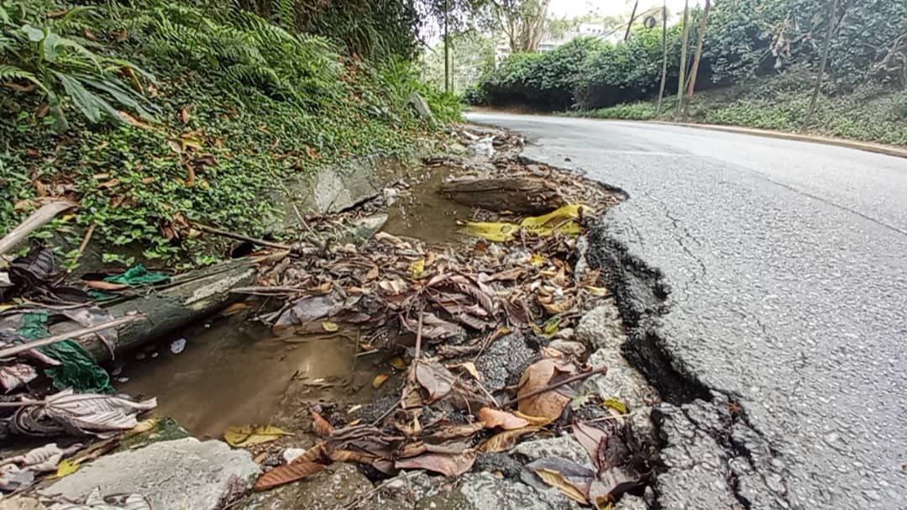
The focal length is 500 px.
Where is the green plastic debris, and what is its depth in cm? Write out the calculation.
Position in the image: (68, 359)
Endpoints: (23, 318), (111, 393)
Apparent span = sqrt((111 - 23)**2 + (393 - 318)**2) = 116 px
Physical span ~ 24.8 cm
Distance = focal length * physical span / apparent span = 500 * 24.8 / 116 = 106.9 cm
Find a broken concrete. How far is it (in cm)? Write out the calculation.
Position in the image: (168, 474)
Endpoints: (41, 491), (259, 470)
Apparent span = sqrt((259 - 41)**2 + (491 - 470)**2) = 219 px
Physical span ~ 37.4 cm
Distance = focal length * physical span / apparent span = 500 * 37.4 / 219 = 85.4 cm
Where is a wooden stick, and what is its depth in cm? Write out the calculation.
Position in the image: (556, 386)
Endpoints: (500, 405), (607, 366)
Apparent span = sqrt((607 - 500)**2 + (405 - 366)**2) = 114 px
Physical span ~ 23.2 cm
Distance = focal length * physical span / apparent span = 500 * 23.2 / 114 = 101.8 cm
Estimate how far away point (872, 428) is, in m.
0.83
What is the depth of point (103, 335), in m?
1.17
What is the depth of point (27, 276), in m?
1.21
